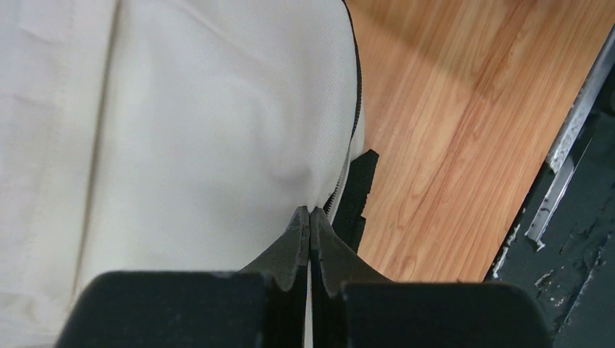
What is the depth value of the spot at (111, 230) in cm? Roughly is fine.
~20 cm
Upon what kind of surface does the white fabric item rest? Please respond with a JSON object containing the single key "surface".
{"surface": "wooden surface"}
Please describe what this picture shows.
A black gripper is positioned over a white fabric item with a zipper and a black strap-like piece at its edge, lying on a wood-grained surface with a dark area and metallic strips at the right.
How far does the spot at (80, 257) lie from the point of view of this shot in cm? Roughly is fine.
~19 cm
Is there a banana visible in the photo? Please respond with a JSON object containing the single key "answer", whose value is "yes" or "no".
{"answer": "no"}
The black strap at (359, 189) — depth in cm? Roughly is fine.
~22 cm
